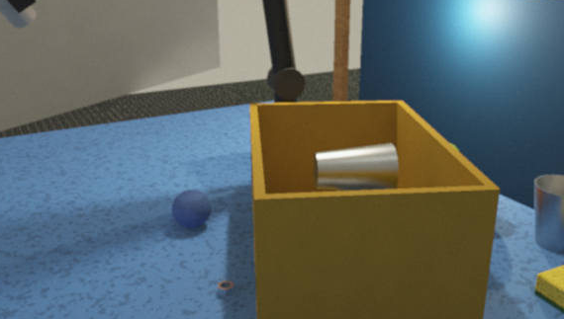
Depth reading at the cup at pixel (357, 168)? Answer: 72.0 centimetres.
Depth reading at the ball at pixel (191, 208)? Answer: 83.0 centimetres.
Depth reading at the surface at (432, 211)? Answer: 57.3 centimetres.
Depth reading at the surface at (248, 279)? Answer: 72.4 centimetres.
Depth reading at the surface at (549, 43)? Answer: 112.3 centimetres.
Depth reading at the surface at (333, 254)? Answer: 58.2 centimetres.
Which is nearest the camera out of the surface at (440, 195) and the surface at (199, 225)? Answer: The surface at (440, 195).
